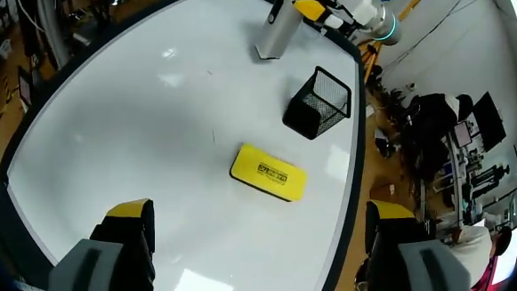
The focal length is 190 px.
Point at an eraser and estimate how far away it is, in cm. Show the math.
Pixel: (269, 173)
Edge pixels: (262, 191), (277, 158)
Size in the image = √((277 − 262)² + (191 − 158)²) = 36 px
Actual size ≈ 5.2 cm
Distance from the camera = focal length × actual size ÷ size in the image = 190 × 5.2 ÷ 36 = 27.4 cm
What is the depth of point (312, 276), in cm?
21.7
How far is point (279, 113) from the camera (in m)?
0.348
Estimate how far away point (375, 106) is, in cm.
202.3
